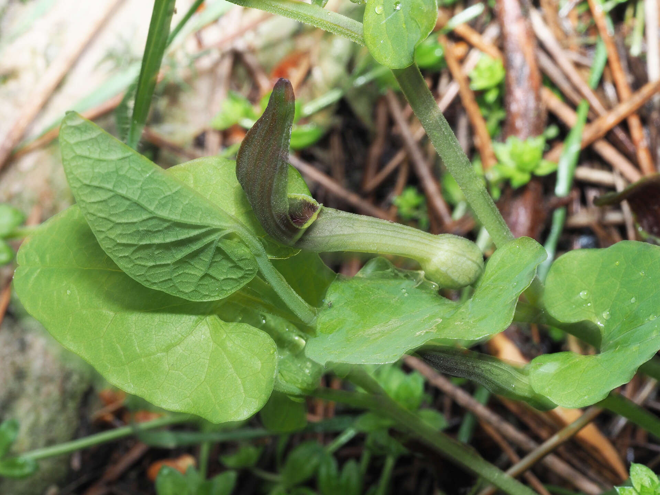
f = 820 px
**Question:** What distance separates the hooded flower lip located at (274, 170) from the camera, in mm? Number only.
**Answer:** 98

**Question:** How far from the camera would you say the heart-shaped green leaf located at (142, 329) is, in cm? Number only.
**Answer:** 11.0

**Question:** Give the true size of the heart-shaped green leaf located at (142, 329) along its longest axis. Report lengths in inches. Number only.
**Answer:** 1.5

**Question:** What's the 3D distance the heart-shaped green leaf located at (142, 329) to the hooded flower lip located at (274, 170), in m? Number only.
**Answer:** 0.030

